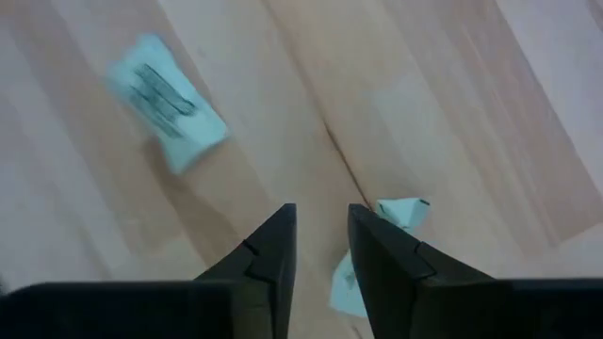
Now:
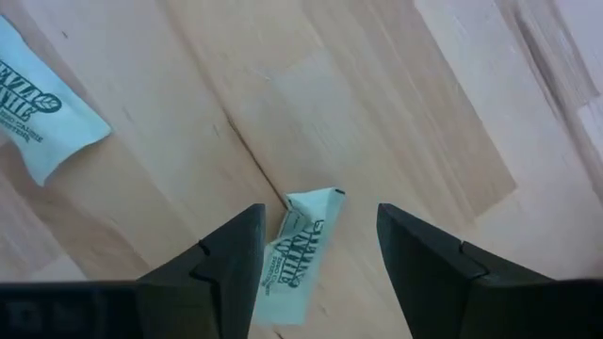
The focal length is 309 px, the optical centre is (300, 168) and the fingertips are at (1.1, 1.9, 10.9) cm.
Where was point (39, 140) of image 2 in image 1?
[178, 137]
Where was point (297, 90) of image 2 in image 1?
[391, 107]
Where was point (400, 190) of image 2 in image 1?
[483, 208]
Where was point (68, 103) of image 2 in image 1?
[200, 108]
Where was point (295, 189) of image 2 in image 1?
[384, 196]
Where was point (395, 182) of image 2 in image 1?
[478, 199]
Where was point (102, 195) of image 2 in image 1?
[218, 186]
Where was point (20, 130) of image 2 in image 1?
[165, 128]
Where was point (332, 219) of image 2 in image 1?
[415, 226]
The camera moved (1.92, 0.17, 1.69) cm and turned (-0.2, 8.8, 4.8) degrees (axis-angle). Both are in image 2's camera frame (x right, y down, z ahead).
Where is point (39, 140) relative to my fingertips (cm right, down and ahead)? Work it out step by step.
In image 1: (178, 137)
Lens distortion: small
Corrected for the turn = (178, 137) rotated by (0.2, -8.8, -4.8) degrees = (117, 147)
Parallax in x = 117 − 39 = 78 px
Pixels from centre = 117 − 300 = -183 px
Depth = (focal length × move right − pixels from centre × move ahead) / parallax = (309 × 1.92 − (-183) × 1.69) / 78 = (593.28 − (-309.27)) / 78 = 902.55 / 78 = 11.6 cm
Right of the camera ≈ -10.0 cm
Down from the camera ≈ -1.1 cm
Offset = (right, down, depth) − fingertips = (-10.0, -1.1, 11.6) − (1.1, 1.9, 10.9) = (-11.1, -3.0, 0.7) cm
Is that point where the fingertips would close? no
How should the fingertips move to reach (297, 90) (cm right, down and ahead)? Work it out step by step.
In image 1: (391, 107)
Lens distortion: small
Corrected for the turn = (391, 107) rotated by (0.2, -8.8, -4.8) degrees = (336, 103)
Parallax in x = 336 − 297 = 39 px
Pixels from centre = 336 − 300 = 36 px
Depth = (focal length × move right − pixels from centre × move ahead) / parallax = (309 × 1.92 − 36 × 1.69) / 39 = (593.28 − 60.84) / 39 = 532.44 / 39 = 13.7 cm
Right of the camera = (x − centre x) × depth / focal length = (297 − 300) × 13.7 / 309 = -0.1 cm
Down from the camera = (y − centre y) × depth / focal length = (90 − 168) × 13.7 / 309 = -3.5 cm
Offset = (right, down, depth) − fingertips = (-0.1, -3.5, 13.7) − (1.1, 1.9, 10.9) = (-1.2, -5.4, 2.8) cm
Is that point where the fingertips would close? no
